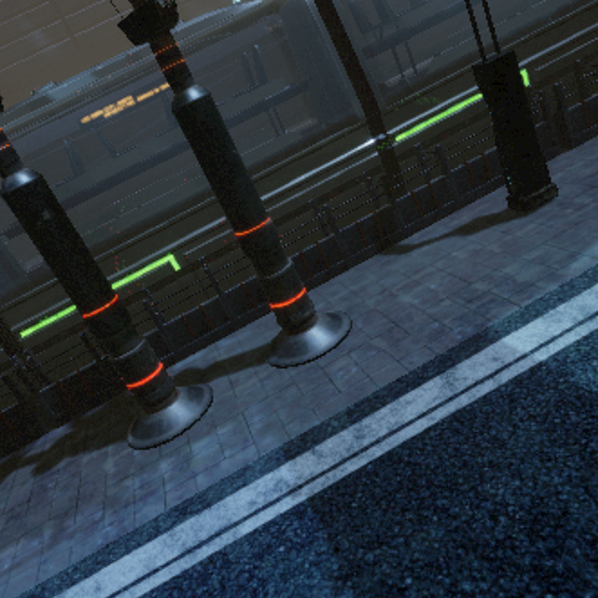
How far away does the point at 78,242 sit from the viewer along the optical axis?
299 inches

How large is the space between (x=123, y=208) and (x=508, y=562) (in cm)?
1122

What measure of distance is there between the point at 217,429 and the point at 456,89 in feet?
28.1

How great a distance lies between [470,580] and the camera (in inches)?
171

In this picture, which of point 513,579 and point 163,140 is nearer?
point 513,579

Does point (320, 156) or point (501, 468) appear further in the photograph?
point (320, 156)

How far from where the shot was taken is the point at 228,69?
3343cm

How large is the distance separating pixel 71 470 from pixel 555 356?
6.87 metres

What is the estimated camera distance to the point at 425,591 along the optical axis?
4.41m

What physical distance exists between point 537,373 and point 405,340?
2.02 meters

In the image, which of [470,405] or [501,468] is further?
[470,405]

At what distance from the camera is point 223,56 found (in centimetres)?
3334

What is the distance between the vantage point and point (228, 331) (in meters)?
10.6

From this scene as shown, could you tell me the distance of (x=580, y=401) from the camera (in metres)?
5.47

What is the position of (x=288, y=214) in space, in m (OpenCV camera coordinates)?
(-0.22, -1.71, 11.75)

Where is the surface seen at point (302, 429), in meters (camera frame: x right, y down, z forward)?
(0.04, 1.59, 6.99)

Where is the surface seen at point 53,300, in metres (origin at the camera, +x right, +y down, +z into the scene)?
(-4.67, 0.05, 10.96)

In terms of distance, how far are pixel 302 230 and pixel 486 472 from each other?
7591mm

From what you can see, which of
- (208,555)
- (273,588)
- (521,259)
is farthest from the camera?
(521,259)

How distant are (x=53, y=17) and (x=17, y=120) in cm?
2377

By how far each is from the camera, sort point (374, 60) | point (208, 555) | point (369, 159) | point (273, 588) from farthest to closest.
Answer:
point (374, 60) → point (369, 159) → point (208, 555) → point (273, 588)

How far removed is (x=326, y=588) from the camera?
483 cm

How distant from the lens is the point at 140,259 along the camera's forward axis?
11200mm
